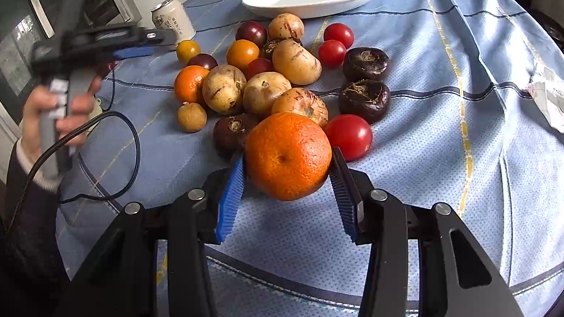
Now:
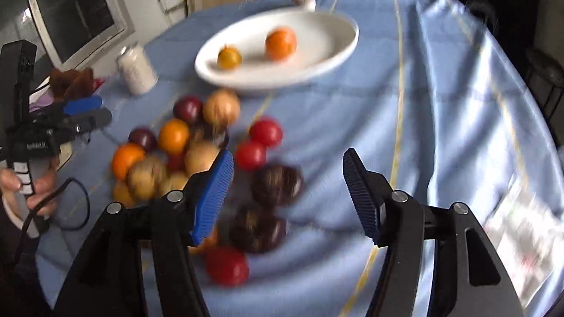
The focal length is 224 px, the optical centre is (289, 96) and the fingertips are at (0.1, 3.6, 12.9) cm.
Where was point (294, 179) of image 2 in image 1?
[383, 56]
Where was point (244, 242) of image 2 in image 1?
[362, 104]
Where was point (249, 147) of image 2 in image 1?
[330, 44]
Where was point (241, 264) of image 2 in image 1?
[365, 127]
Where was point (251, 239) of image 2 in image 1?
[367, 101]
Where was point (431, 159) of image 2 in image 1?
[473, 46]
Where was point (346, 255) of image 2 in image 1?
[442, 111]
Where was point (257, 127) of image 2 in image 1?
[331, 30]
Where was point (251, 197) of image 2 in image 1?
[346, 79]
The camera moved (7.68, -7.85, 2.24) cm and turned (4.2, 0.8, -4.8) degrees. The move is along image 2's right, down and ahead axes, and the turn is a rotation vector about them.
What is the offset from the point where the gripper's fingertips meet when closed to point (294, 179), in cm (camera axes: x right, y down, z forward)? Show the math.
Same point in image 1: (383, 56)
Lens distortion: too large to triangulate
Depth ≈ 16.3 cm
Right of the camera ≈ 0.4 cm
Down from the camera ≈ 6.4 cm
From the fingertips = (right, down, depth) − fingertips = (0.4, 6.4, 16.3) − (0.1, 3.6, 12.9) = (0.3, 2.8, 3.4) cm
If I closed now, would that point be between the fingertips? no
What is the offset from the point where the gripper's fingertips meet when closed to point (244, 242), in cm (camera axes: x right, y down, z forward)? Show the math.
Same point in image 1: (362, 104)
Lens distortion: too large to triangulate
Depth ≈ 12.7 cm
Right of the camera ≈ -3.0 cm
Down from the camera ≈ 10.0 cm
From the fingertips = (right, down, depth) − fingertips = (-3.0, 10.0, 12.7) − (0.1, 3.6, 12.9) = (-3.1, 6.4, -0.2) cm
If I closed now, would that point be between the fingertips? no
